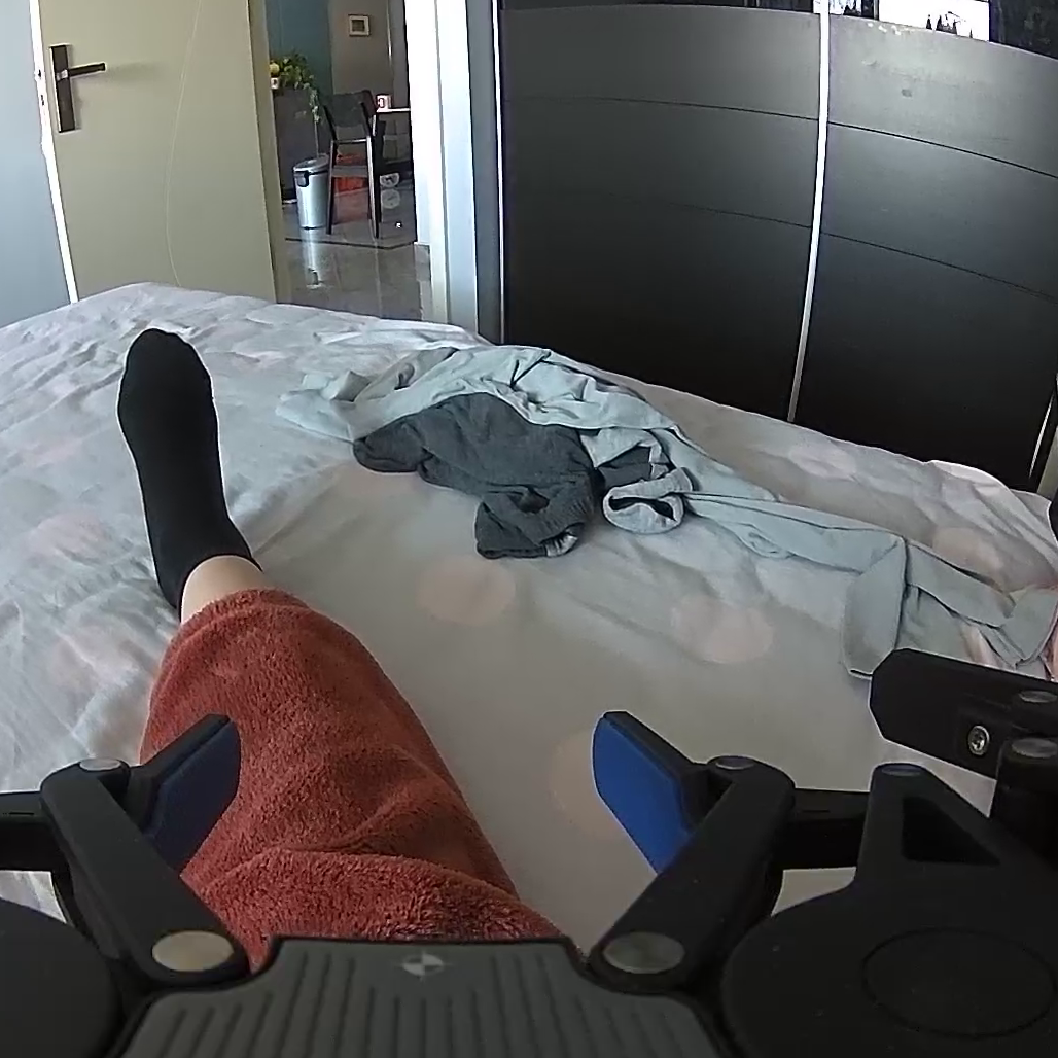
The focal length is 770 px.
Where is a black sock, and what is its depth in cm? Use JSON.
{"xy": [171, 444], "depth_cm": 49.1}
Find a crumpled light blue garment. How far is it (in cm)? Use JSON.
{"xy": [747, 495], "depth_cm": 56.3}
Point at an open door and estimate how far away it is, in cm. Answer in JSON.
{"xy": [150, 83], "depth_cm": 183.8}
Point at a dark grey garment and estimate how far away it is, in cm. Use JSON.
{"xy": [500, 464], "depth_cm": 60.4}
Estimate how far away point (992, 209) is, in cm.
106.9
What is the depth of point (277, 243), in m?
2.492
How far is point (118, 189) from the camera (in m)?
1.915
